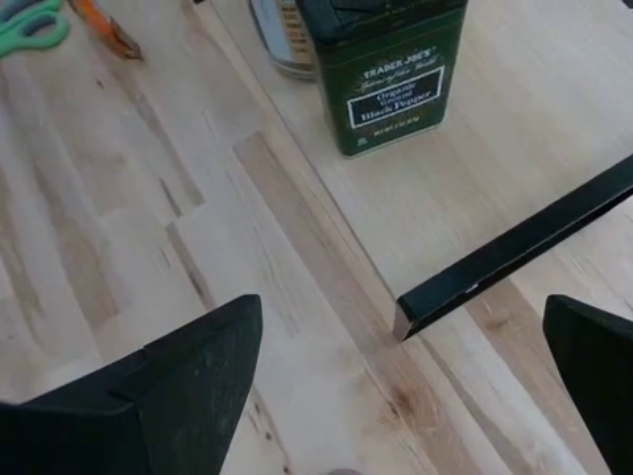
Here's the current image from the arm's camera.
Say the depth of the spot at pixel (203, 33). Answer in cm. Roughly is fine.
Looks like 45 centimetres.
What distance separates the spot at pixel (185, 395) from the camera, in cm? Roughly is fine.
Looks like 7 centimetres.
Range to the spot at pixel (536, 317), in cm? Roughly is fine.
I'd estimate 31 centimetres.
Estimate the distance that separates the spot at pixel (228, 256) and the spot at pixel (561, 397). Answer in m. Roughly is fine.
I get 0.28 metres.
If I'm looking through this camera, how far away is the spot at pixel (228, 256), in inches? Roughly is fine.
About 15 inches.
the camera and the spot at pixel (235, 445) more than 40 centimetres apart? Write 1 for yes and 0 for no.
0
